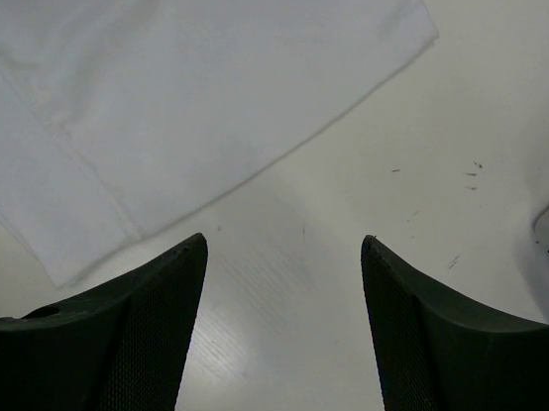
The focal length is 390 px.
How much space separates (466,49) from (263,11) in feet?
0.590

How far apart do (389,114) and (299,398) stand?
0.278 metres

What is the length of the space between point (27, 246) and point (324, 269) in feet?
0.764

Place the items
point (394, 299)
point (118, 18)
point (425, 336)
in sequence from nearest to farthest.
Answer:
point (425, 336) → point (394, 299) → point (118, 18)

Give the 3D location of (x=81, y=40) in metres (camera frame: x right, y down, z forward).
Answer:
(-0.130, -0.112, 0.265)

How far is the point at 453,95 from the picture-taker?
0.331m

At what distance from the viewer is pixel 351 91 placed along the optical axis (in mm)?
311

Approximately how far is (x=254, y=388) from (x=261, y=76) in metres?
0.276

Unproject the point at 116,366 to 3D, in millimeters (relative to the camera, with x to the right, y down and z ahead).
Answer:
(-31, 31, 78)

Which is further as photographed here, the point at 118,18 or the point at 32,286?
the point at 32,286

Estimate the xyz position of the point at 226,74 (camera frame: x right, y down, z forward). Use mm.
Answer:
(-35, -97, 289)

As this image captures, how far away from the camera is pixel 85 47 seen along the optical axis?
10.48 inches

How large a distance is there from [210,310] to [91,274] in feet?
0.319

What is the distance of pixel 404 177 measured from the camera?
1.118 feet

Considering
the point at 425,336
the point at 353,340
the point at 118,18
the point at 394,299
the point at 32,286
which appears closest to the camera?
the point at 425,336

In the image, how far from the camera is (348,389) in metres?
0.386

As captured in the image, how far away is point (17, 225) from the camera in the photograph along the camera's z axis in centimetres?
28.8

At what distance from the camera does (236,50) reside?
285 millimetres

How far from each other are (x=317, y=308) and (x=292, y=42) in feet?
0.752

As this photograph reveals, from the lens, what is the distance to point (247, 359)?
0.354m

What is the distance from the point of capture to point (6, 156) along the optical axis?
27.5cm

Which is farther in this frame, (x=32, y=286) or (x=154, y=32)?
(x=32, y=286)

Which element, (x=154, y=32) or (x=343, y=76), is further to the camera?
(x=343, y=76)
